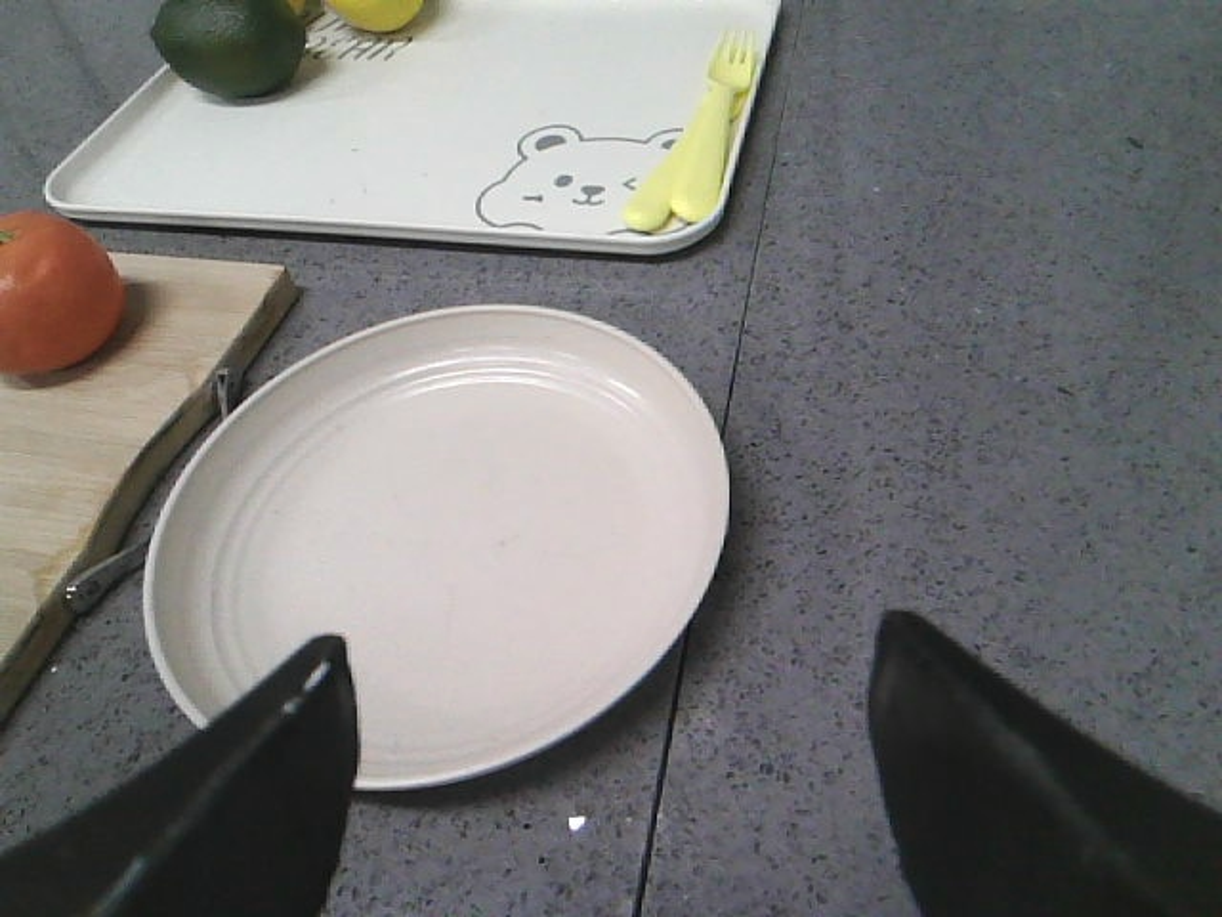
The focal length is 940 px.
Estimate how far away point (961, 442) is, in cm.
34.2
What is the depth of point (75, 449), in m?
0.375
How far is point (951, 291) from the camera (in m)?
0.396
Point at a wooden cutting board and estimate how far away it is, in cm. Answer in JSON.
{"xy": [90, 430], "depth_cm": 38.1}
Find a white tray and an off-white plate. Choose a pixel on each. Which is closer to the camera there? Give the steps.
White tray: at (440, 132), depth ~ 52.7 cm
Off-white plate: at (482, 491), depth ~ 35.2 cm
Comparison: 35.2 < 52.7
Closer: off-white plate
